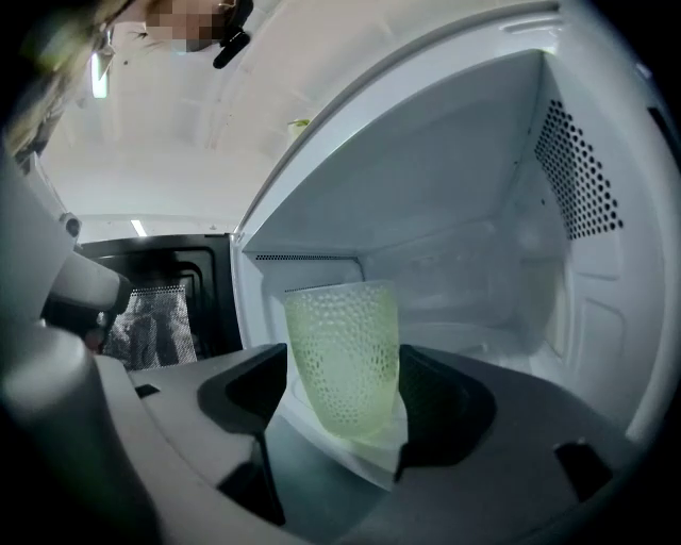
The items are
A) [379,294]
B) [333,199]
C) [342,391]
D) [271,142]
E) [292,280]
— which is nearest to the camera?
[342,391]

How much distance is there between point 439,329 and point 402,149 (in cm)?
31.6

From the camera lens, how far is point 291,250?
23.5cm

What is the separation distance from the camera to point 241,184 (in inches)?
94.28

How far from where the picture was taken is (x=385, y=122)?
0.053 meters

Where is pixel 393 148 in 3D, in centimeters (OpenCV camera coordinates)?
(2.7, -6.2, 6.9)

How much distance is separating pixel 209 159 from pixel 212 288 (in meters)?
3.273

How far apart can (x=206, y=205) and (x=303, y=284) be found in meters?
2.882

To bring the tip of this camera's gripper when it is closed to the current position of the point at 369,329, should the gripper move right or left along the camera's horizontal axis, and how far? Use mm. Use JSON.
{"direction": "right", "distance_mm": 21}

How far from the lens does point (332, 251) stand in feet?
0.951

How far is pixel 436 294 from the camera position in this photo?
27.9cm

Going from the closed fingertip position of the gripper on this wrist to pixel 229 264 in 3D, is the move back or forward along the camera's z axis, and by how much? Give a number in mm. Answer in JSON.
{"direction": "forward", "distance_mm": 75}

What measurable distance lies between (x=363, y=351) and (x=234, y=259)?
0.636 ft

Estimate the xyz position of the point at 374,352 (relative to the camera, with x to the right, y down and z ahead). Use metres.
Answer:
(0.016, 0.041, 0.072)

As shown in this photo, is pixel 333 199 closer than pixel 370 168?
No

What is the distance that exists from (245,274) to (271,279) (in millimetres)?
38

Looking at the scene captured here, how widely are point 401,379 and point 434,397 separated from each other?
0.084 ft

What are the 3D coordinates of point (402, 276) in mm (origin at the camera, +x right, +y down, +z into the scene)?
(131, 16, 330)

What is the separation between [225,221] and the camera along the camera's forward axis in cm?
226.2

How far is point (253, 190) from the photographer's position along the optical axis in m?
2.574

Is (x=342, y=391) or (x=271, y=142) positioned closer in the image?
(x=342, y=391)

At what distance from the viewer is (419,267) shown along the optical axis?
0.986ft

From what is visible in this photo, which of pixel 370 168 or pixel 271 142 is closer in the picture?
pixel 370 168

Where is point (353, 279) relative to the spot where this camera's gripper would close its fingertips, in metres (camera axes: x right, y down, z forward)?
(0.036, -0.029, 0.257)

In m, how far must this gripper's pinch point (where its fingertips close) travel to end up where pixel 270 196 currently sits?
0.124

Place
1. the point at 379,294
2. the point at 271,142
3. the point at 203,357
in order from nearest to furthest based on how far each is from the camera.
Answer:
1. the point at 379,294
2. the point at 203,357
3. the point at 271,142

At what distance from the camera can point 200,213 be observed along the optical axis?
193.3 centimetres
